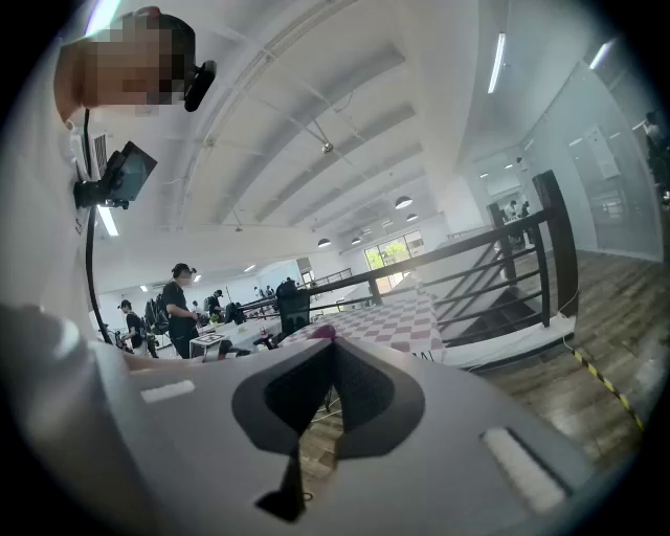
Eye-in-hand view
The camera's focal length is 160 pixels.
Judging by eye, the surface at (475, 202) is 273 cm from the camera.
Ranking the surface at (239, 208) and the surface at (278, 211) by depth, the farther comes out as the surface at (278, 211).
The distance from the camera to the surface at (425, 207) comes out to 581 cm.
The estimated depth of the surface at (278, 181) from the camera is 407 cm.
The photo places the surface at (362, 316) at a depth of 121 cm.
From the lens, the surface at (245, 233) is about 505 cm away.
